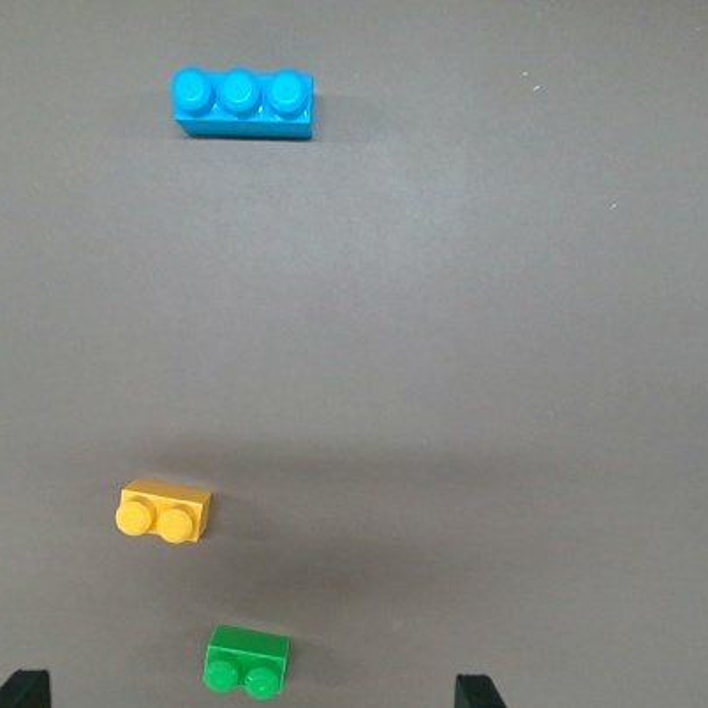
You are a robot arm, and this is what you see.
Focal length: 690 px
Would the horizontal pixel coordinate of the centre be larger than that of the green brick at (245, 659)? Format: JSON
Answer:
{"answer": "yes"}
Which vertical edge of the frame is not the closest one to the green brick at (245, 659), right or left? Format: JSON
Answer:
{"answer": "right"}
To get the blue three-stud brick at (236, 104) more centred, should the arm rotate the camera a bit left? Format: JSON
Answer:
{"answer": "yes"}
